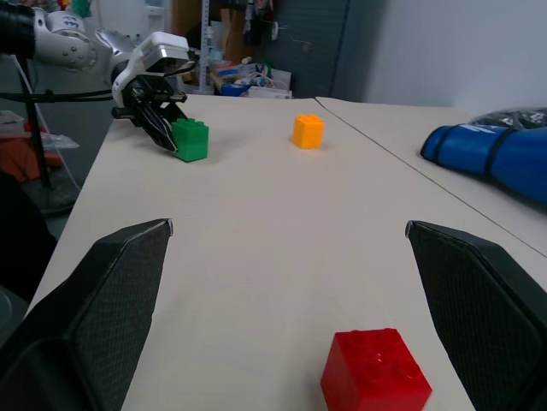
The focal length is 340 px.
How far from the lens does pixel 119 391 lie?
0.067 metres

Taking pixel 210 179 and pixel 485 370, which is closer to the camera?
pixel 485 370

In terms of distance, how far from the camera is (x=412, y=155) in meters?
0.503

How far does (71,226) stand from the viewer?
267 mm

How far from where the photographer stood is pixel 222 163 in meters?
0.402

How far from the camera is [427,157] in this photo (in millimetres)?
487

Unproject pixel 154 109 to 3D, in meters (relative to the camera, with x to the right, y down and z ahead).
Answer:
(-0.134, -0.112, 0.394)

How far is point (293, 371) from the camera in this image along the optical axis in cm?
17.9

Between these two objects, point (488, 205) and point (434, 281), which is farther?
point (488, 205)

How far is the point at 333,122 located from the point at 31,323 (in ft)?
1.972

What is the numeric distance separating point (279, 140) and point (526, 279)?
17.44 inches

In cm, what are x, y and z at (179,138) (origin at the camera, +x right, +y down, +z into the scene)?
(-10.1, -7.4, 37.8)

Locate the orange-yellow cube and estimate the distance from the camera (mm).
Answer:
(308, 131), 460 mm

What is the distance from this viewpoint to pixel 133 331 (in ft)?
0.239

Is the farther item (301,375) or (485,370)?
(301,375)

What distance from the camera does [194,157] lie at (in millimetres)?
392

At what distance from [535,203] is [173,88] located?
18.01 inches

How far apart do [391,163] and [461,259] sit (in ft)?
1.365
